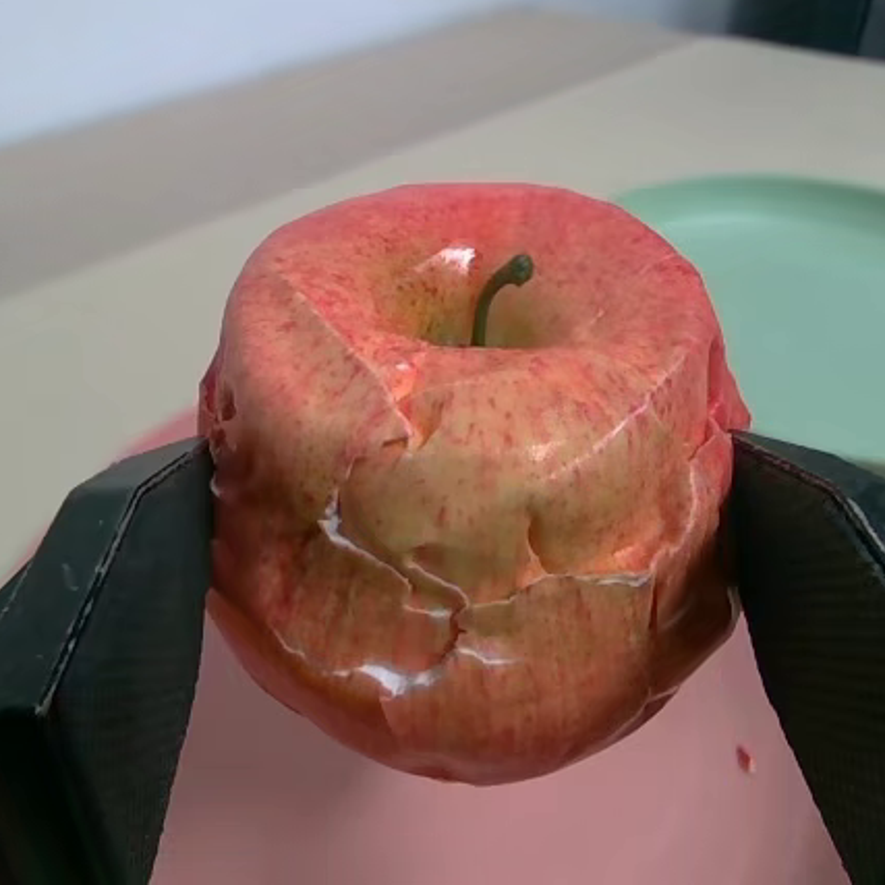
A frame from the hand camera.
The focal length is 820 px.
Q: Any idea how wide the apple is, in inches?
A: 2.2 in
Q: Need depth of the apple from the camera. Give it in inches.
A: 2.9 in
